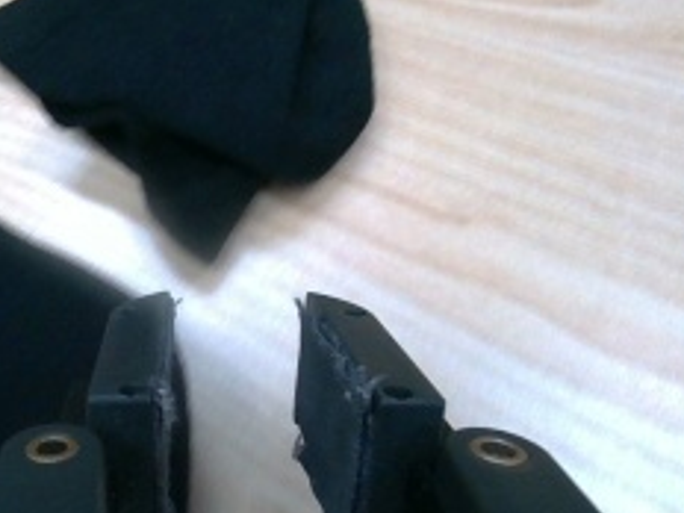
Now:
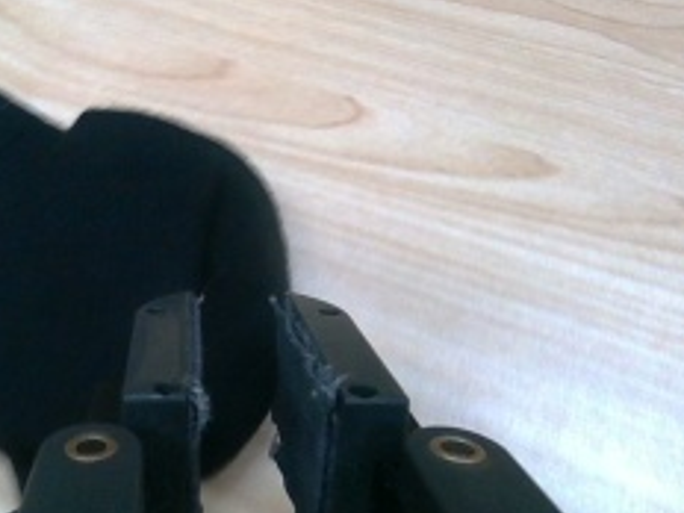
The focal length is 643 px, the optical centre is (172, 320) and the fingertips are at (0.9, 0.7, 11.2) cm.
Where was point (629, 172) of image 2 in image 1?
[660, 3]
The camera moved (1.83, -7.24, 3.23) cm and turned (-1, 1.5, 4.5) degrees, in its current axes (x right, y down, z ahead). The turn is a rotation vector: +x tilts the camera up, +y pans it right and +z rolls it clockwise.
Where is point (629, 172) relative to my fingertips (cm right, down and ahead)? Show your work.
Match in image 1: (660, 3)
Lens distortion: small
Corrected for the turn = (660, 3) rotated by (1, -1.5, -4.5) degrees = (612, -41)
Shift in y = -41 - 172 = -213 px
Pixels from centre = -41 - 320 = -361 px
Depth = (focal length · move down - pixels from centre · move ahead) / shift = (643 · (-7.24) - (-361) · 3.23) / (-213) = (-4655.32 - (-1166.03)) / (-213) = -3489.29 / (-213) = 16.4 cm
Right of the camera = (x - centre x) · depth / focal length = (629 - 172) · 16.4 / 643 = 11.7 cm
Down from the camera = (y - centre y) · depth / focal length = (172 - 320) · 16.4 / 643 = -3.8 cm
From the fingertips = (right, down, depth) - fingertips = (11.7, -3.8, 16.4) - (0.9, 0.7, 11.2) = (10.8, -4.5, 5.2) cm
Between the fingers? no
